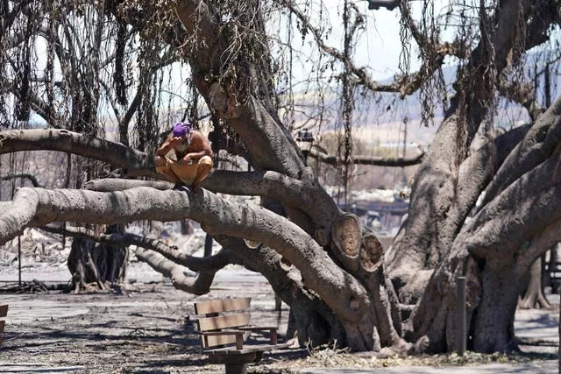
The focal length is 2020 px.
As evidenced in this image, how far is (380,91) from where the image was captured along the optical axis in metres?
30.5

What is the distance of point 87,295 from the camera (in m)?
50.3

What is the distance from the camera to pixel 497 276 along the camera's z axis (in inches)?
949

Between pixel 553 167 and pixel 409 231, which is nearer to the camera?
pixel 553 167

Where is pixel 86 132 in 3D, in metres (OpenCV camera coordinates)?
(-2.18, -0.61, 22.59)

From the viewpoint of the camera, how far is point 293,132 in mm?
30922

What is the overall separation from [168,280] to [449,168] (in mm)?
36174

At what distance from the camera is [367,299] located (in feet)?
80.3

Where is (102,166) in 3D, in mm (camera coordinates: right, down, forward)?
(-2234, -253, 25250)

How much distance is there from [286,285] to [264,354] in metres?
0.98

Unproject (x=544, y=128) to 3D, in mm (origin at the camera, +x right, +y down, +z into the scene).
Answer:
(3126, -695, 23844)

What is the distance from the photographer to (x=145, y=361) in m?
24.5

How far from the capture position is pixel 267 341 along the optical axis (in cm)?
2992

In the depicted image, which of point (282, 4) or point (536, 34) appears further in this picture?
point (536, 34)

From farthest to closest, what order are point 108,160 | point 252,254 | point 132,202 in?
point 252,254
point 108,160
point 132,202

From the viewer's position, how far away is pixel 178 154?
18844 mm

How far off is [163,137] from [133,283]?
34.6 metres

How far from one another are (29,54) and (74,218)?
4801 millimetres

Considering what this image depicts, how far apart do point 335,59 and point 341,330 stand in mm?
3546

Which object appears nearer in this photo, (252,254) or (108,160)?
(108,160)

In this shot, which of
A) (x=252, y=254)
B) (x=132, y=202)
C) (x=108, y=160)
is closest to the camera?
(x=132, y=202)

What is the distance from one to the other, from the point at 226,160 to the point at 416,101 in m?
2.58

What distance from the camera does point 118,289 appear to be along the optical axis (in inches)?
2120
